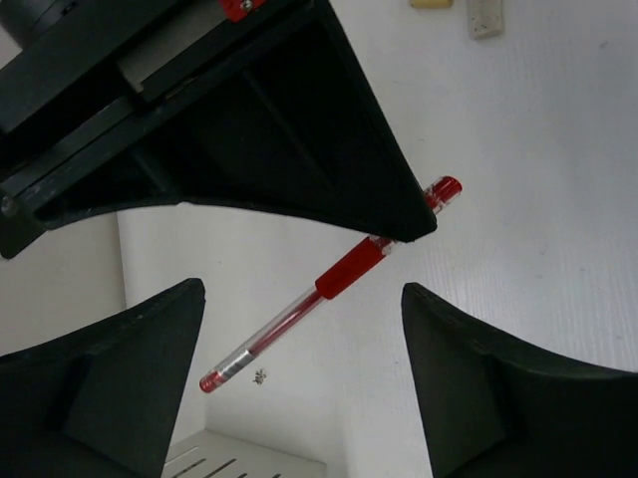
Between point 109,118 and point 593,209, the one lying at greater depth is point 593,209.
The picture puts point 142,367 at a depth of 10.0 cm.
The depth of point 594,307 is 26.0 cm.
Looking at point 478,35 and point 110,112, the one further back is point 478,35.
